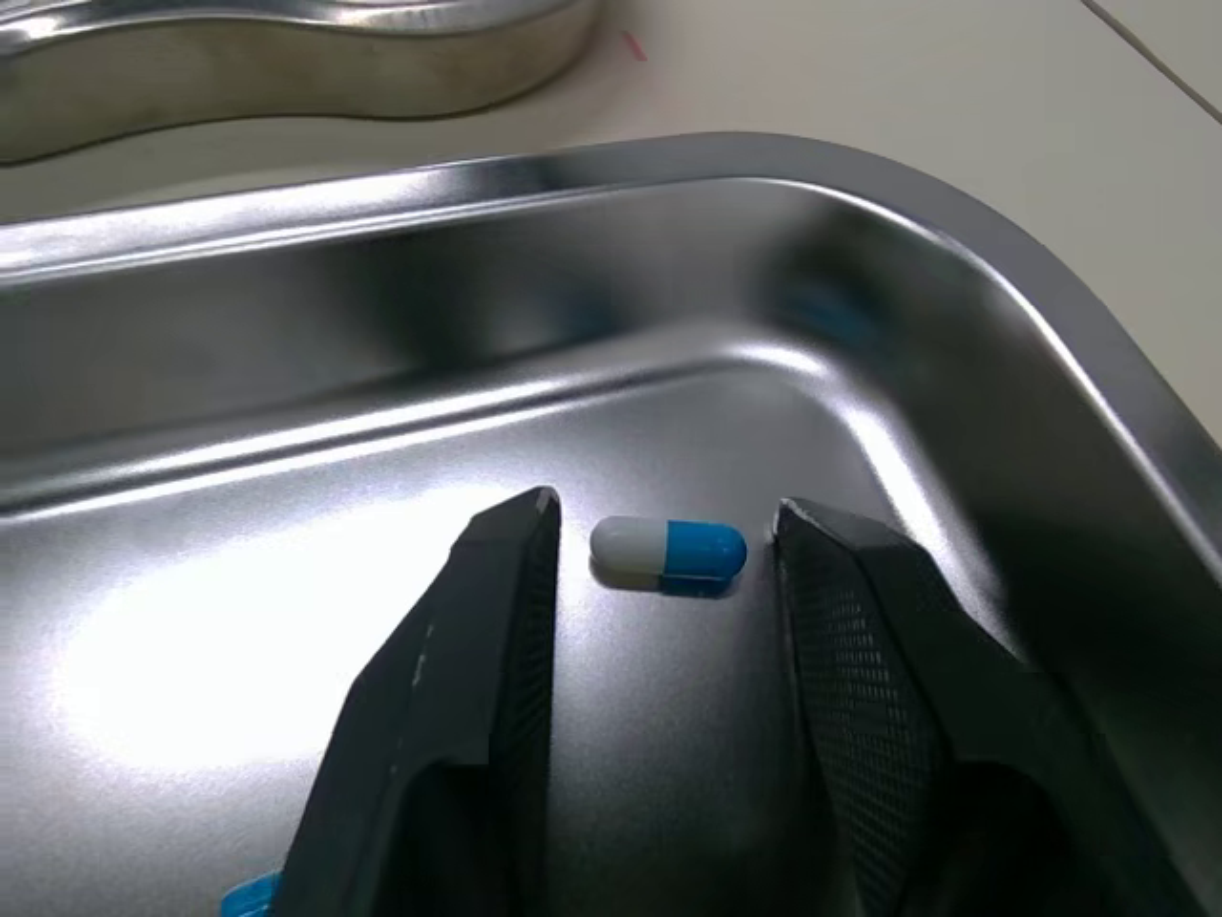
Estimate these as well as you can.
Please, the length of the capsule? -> 0.02 m
